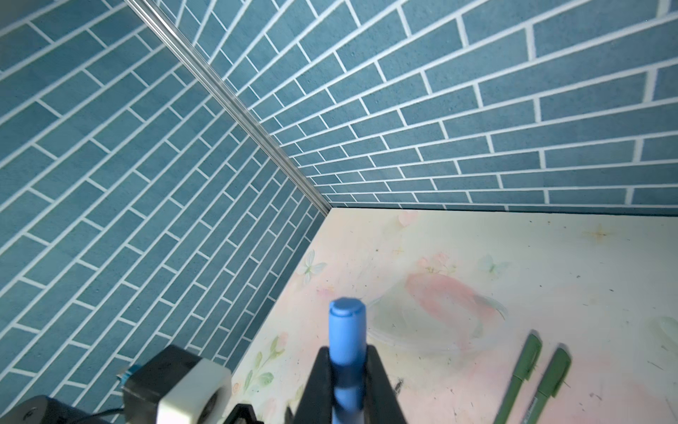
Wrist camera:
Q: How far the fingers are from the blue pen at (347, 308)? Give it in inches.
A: About 1 in.
